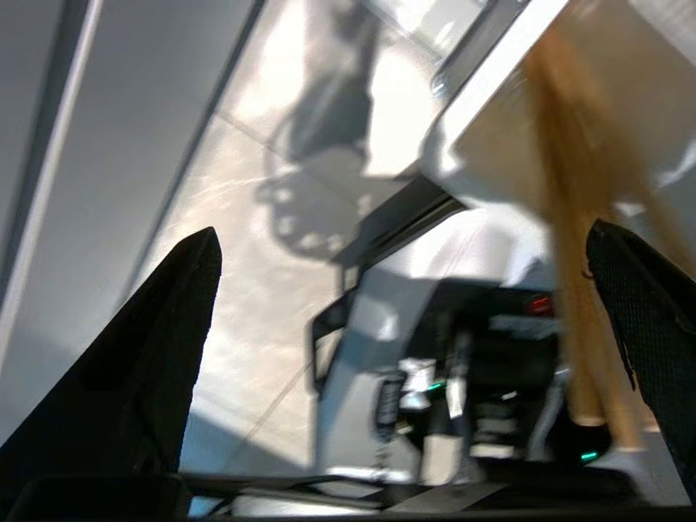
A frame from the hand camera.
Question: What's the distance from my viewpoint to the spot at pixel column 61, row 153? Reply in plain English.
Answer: That's 38.4 cm.

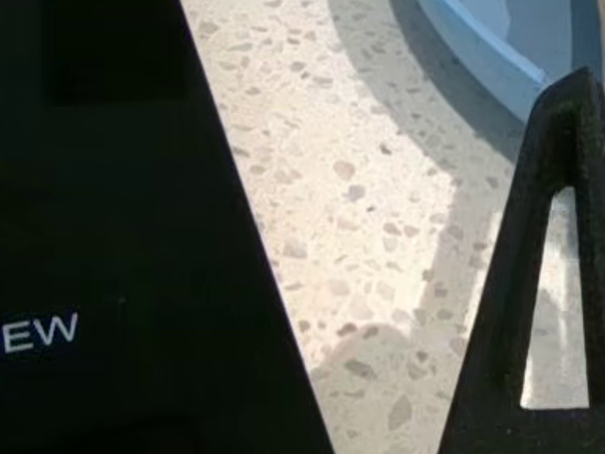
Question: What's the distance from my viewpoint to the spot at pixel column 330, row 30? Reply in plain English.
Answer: That's 22.8 cm.

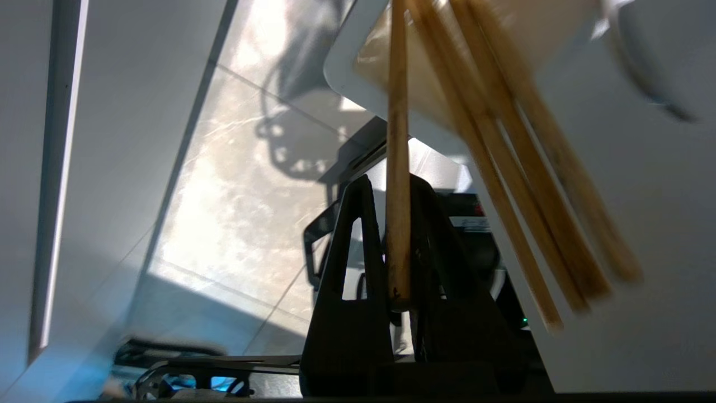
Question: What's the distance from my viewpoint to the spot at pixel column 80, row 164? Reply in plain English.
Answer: That's 39.7 cm.

